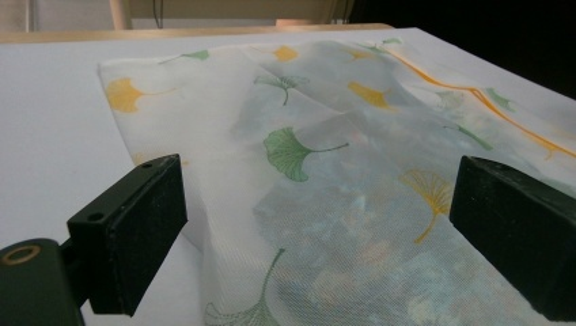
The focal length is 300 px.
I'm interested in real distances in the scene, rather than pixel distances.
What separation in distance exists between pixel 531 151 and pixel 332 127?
248 millimetres

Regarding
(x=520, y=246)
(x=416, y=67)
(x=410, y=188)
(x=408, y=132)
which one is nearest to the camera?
(x=520, y=246)

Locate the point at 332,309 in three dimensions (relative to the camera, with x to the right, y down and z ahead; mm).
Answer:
(22, 71, 144)

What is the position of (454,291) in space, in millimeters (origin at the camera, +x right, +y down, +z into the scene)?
(93, 72, 163)

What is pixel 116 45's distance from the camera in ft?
1.119

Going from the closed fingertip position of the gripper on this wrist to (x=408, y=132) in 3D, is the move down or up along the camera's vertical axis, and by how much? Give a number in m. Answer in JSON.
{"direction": "up", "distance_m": 0.034}

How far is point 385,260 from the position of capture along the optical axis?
166 millimetres

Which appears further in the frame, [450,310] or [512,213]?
[450,310]

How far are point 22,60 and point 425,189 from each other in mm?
387

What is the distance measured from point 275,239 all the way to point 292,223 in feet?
0.049

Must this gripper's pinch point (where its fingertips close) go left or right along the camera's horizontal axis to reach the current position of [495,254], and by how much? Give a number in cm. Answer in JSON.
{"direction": "right", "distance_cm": 4.7}

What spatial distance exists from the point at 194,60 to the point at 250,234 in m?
0.241

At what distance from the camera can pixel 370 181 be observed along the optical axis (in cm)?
20.5

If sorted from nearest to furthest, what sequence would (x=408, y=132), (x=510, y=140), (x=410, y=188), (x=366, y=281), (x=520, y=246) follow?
1. (x=520, y=246)
2. (x=366, y=281)
3. (x=410, y=188)
4. (x=408, y=132)
5. (x=510, y=140)

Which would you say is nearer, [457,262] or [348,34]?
[457,262]

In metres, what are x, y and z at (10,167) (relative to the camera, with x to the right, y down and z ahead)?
(-0.181, 0.003, 0.190)

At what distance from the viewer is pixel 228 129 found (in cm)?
23.8

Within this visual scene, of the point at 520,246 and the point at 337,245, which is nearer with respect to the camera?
the point at 520,246

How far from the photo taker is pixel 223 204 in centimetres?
18.3

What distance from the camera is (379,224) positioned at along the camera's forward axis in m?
0.182

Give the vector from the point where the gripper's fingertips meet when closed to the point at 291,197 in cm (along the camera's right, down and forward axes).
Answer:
(-0.8, 1.4, 7.5)

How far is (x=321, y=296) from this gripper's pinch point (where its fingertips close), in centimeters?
6.9

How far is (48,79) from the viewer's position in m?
0.270

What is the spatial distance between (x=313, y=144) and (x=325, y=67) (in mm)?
155

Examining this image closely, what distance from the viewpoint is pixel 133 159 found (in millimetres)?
210

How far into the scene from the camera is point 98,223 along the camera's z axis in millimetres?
61

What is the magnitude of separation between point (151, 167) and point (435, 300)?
0.513 ft
